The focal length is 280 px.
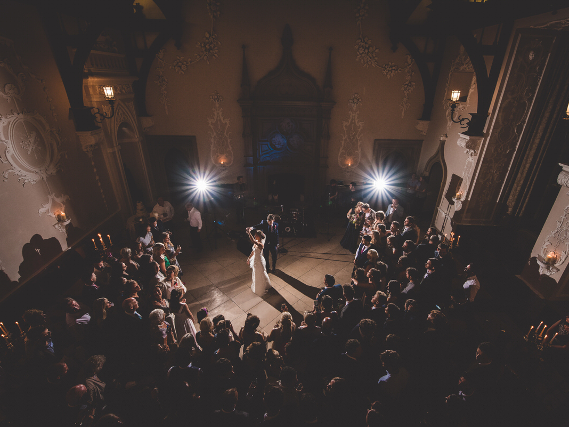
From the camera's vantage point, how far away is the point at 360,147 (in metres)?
9.50

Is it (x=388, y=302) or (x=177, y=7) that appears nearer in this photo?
(x=388, y=302)

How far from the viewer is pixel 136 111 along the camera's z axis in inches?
344

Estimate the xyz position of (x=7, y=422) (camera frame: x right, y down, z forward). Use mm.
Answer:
(-3147, 2381, 3281)

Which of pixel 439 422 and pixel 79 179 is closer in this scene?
pixel 439 422

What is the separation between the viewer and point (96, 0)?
5.18 metres

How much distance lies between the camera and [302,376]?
343cm

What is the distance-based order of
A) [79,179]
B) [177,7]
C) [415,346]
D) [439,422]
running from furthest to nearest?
1. [177,7]
2. [79,179]
3. [415,346]
4. [439,422]

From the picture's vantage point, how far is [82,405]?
9.95ft

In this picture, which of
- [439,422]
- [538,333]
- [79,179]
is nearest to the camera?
[439,422]

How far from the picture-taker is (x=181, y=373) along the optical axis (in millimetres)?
2974

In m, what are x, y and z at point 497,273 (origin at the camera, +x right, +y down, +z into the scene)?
(4.48, 1.26, 5.60)

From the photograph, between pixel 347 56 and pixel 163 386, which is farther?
pixel 347 56

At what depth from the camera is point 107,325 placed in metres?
3.78

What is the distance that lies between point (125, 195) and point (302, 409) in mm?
7455

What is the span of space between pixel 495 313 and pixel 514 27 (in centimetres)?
560

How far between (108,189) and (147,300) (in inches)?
154

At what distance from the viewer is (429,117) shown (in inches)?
348

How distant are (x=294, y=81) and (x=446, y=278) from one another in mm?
7093

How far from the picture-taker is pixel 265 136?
9348 mm

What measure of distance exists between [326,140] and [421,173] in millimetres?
3533

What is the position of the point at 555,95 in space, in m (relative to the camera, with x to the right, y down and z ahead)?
(5.38, -2.33, 5.23)

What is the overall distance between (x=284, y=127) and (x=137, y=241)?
5793 mm
